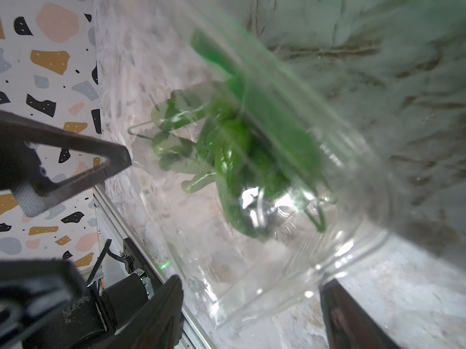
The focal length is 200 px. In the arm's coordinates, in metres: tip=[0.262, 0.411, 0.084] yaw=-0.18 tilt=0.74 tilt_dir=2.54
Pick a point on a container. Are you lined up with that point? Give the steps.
Container: pixel (256, 252)
Going straight down, the gripper lands at: (307, 236)
Error right in the image: about -0.047 m
Error up in the image: about -0.031 m
Image right, in the arm's axes = (cos(yaw), sin(yaw)) = (cos(-0.18), sin(-0.18)) = (0.984, -0.179)
Image up, in the arm's axes = (-sin(yaw), cos(yaw)) = (0.179, 0.984)
Move = error right * image right + error up * image up = -0.047 * (0.984, -0.179) + (-0.031) * (0.179, 0.984) = (-0.052, -0.022) m
Goal = tip + move = (0.262, 0.411) + (-0.052, -0.022) = (0.210, 0.389) m
Distance to move = sqrt((-0.052)^2 + (-0.022)^2) = 0.056 m
Lined up (within 0.02 m)? 0.056 >= 0.02, so no
